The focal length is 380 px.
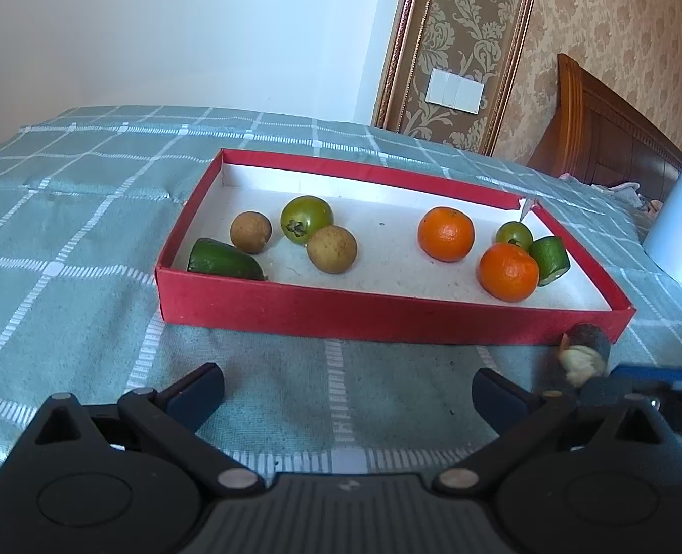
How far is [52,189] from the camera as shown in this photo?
0.262 m

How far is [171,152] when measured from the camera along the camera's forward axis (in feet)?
1.217

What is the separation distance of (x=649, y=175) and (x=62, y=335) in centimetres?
210.6

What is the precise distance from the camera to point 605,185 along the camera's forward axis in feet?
3.862

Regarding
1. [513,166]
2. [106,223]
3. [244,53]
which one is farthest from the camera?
[244,53]

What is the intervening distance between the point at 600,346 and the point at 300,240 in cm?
19.4

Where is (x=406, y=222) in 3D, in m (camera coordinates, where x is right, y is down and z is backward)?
(0.055, -0.046, -0.316)

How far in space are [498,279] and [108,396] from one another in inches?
9.29

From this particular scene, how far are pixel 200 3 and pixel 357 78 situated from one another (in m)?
0.417

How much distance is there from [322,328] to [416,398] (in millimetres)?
57

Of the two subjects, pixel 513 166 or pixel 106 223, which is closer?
pixel 106 223

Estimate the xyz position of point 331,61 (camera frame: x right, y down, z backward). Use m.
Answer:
(-0.025, -0.502, -0.777)

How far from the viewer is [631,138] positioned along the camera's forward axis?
116.5 cm

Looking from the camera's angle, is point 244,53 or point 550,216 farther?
point 244,53

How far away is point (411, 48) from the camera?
2.388 ft

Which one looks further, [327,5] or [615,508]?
[327,5]

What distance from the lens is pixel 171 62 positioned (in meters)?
0.658

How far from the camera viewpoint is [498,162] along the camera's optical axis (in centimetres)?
64.6

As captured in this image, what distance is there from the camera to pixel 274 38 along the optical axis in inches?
27.70

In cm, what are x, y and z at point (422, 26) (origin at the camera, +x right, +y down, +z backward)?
(18.3, -57.1, -70.4)

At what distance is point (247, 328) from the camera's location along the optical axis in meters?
0.178

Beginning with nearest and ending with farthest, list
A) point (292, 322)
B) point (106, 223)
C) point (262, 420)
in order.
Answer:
point (262, 420)
point (292, 322)
point (106, 223)

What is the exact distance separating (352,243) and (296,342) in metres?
0.073
